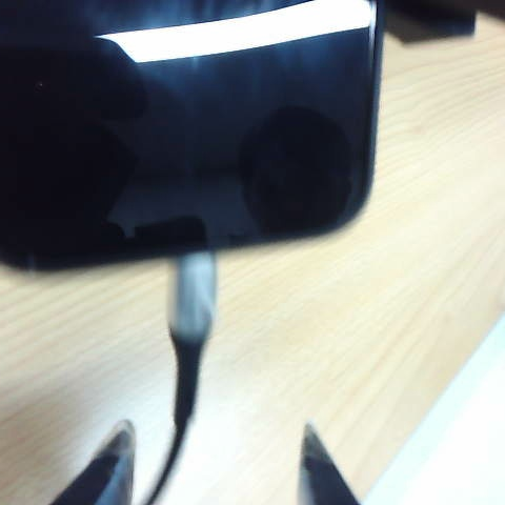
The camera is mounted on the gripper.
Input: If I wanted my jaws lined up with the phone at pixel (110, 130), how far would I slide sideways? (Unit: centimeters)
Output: 1.6 cm to the left.
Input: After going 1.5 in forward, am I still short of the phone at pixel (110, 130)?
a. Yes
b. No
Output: b. No
